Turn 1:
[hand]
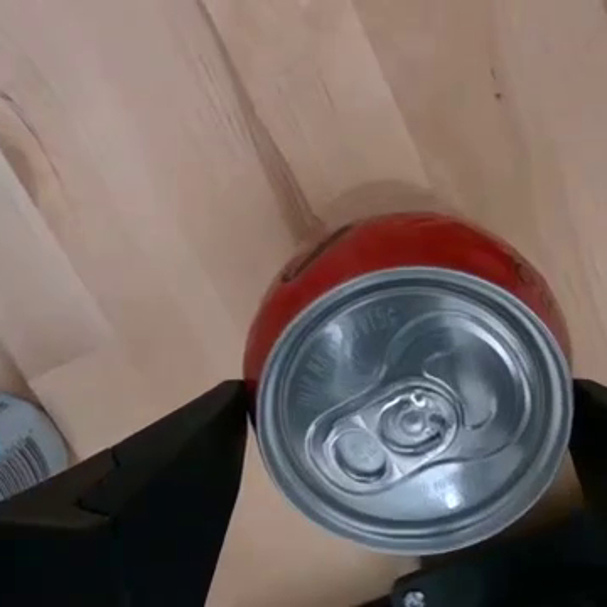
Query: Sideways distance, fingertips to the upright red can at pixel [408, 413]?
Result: left: 0.1in
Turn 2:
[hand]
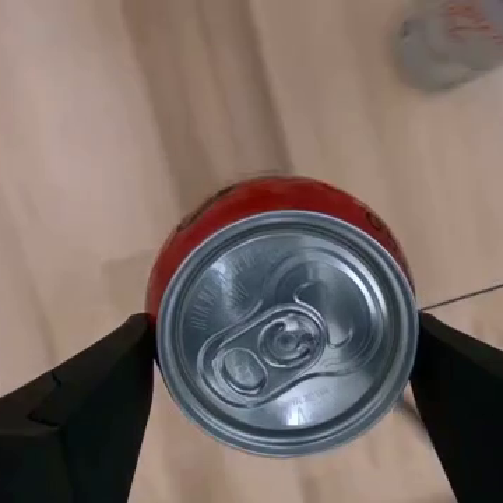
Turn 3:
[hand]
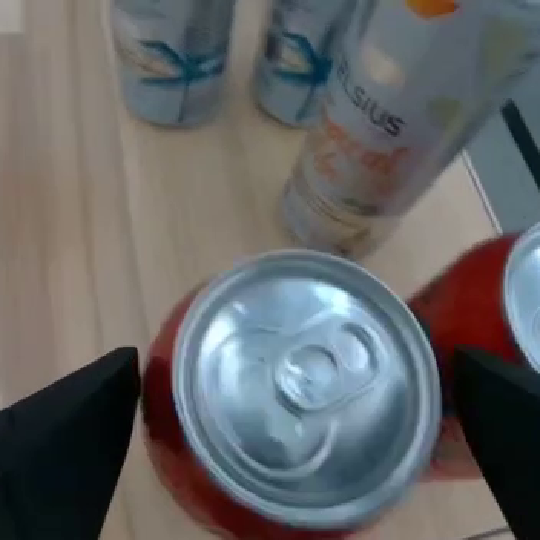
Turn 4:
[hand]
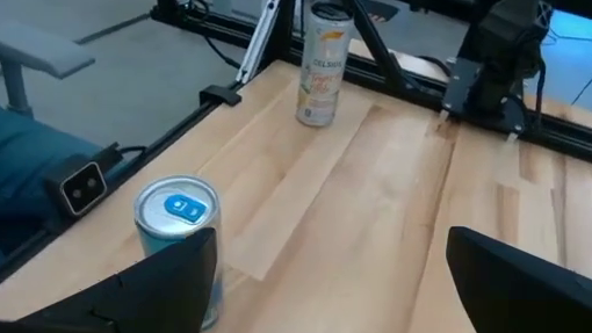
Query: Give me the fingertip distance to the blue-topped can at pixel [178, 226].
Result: 5.9in
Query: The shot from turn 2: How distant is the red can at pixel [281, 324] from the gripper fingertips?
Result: 0.6in
